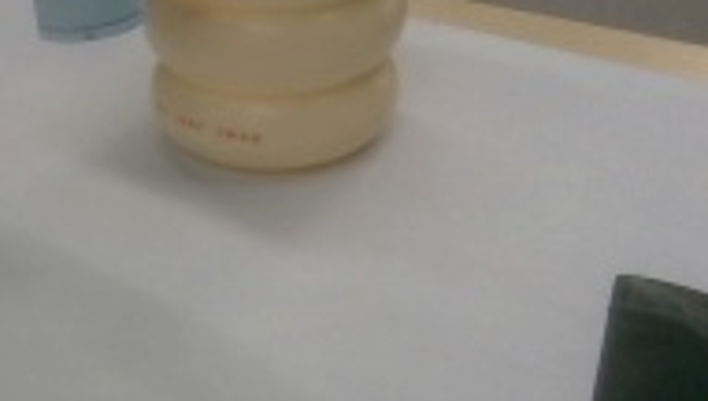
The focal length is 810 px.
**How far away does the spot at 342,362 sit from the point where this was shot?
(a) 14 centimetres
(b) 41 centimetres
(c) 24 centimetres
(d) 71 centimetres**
c

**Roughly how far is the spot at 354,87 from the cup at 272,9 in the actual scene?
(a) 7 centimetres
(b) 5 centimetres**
b

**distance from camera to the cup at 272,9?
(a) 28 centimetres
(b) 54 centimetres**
a

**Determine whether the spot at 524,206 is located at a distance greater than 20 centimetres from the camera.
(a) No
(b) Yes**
b

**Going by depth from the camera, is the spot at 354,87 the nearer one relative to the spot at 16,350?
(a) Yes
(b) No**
b

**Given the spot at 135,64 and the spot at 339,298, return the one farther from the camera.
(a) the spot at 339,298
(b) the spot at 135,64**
b

